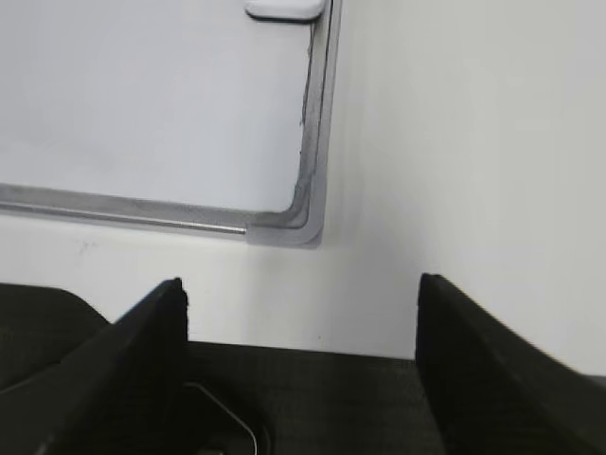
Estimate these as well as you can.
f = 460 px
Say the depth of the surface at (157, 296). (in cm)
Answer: Its depth is about 10.5 cm.
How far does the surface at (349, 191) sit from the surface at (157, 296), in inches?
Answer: Just about 8.5 in.
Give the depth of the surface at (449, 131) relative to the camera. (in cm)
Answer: Its depth is about 32.2 cm.
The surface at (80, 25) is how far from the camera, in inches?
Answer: About 12.8 in from the camera.
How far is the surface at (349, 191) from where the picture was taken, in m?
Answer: Close to 0.309 m.
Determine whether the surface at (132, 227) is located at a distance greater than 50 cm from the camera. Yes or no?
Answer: No
